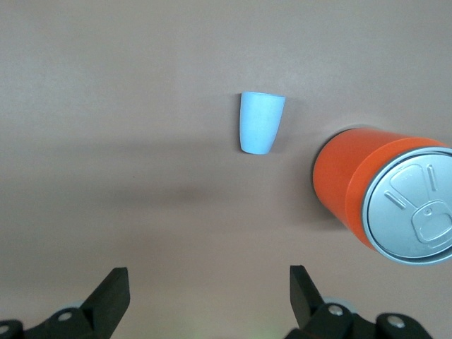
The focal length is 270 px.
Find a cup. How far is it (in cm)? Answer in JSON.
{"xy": [261, 109], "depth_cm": 45.6}
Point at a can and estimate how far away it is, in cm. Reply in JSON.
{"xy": [383, 181], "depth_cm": 34.8}
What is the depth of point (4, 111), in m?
0.532
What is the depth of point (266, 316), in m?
0.633
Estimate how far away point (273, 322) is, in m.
0.636
